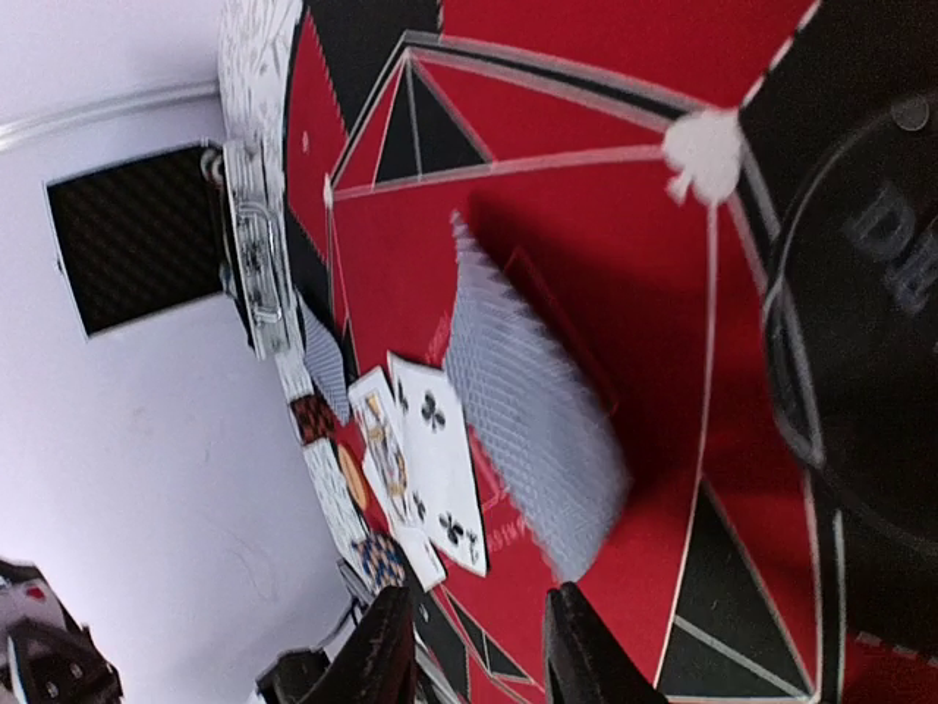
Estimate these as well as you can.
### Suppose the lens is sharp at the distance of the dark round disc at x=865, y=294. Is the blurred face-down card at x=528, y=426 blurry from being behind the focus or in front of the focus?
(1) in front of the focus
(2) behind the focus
(2) behind the focus

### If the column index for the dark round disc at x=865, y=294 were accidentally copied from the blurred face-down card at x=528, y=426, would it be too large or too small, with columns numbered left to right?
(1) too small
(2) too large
(1) too small

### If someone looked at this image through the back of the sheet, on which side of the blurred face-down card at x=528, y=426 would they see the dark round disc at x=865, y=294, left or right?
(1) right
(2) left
(2) left

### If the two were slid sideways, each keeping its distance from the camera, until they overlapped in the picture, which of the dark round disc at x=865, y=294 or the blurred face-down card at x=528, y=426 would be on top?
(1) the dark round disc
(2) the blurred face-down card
(1) the dark round disc

